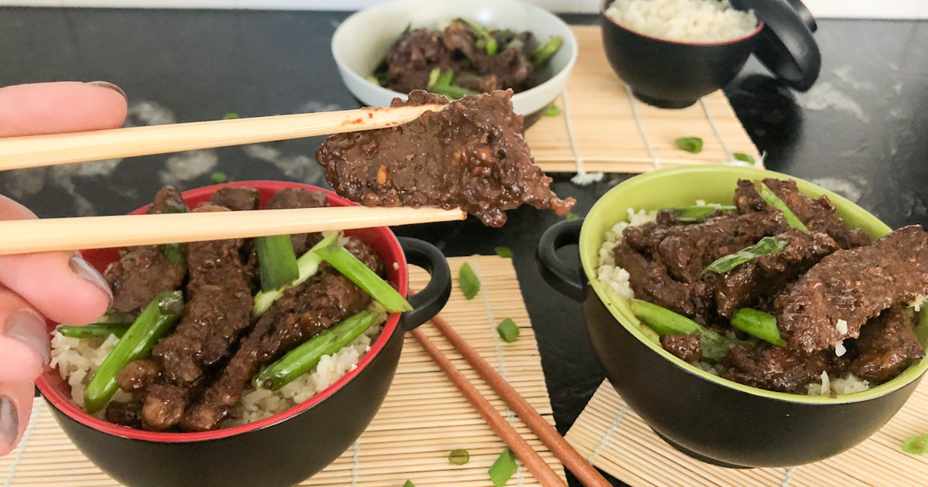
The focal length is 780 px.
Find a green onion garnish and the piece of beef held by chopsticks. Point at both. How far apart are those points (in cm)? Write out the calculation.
Green onion garnish: at (133, 347), depth ≈ 25.8 cm
Piece of beef held by chopsticks: at (444, 161), depth ≈ 24.5 cm
Difference in the image plane ≈ 12.0 cm
Depth difference = 25.8 - 24.5 = 1.3 cm
Straight-line distance = √(difference in the image plane² + depth difference²) = √(12.0² + 1.3²) = 12.1 cm
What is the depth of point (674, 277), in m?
0.293
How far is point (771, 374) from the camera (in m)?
0.255
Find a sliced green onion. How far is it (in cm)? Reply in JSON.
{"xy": [315, 351], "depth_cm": 26.3}
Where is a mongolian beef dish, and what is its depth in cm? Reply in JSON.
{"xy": [224, 323], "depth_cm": 26.7}
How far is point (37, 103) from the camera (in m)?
0.243
